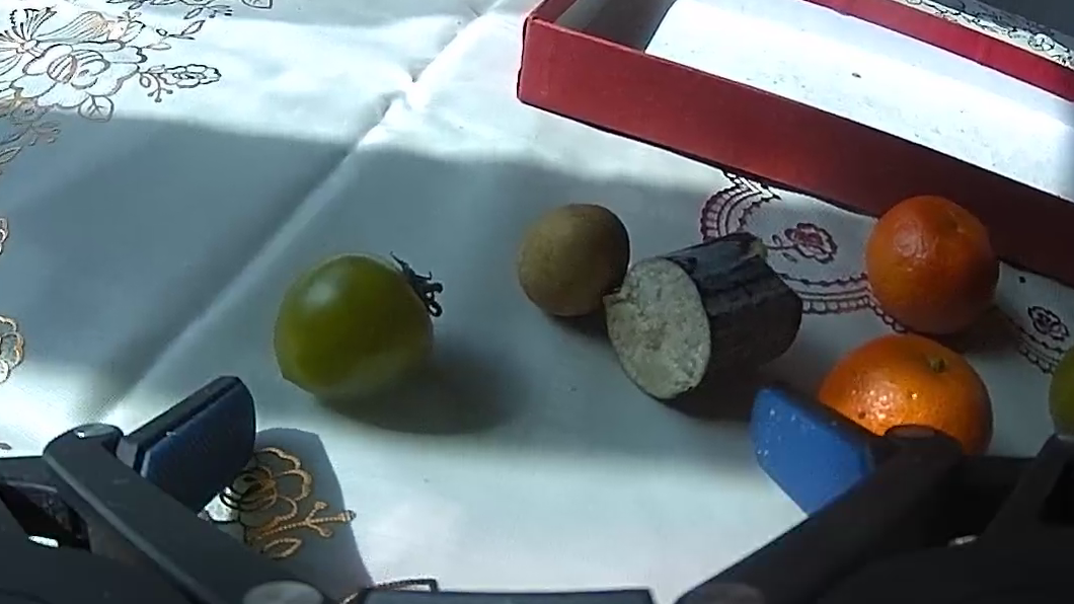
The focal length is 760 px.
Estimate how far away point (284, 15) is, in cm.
33.8
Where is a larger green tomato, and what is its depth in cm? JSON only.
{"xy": [351, 325], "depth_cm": 15.3}
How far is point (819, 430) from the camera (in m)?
0.11
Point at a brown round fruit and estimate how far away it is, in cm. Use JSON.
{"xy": [572, 259], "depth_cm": 18.6}
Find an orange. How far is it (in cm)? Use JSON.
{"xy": [907, 390], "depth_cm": 14.1}
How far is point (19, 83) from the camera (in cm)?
26.4
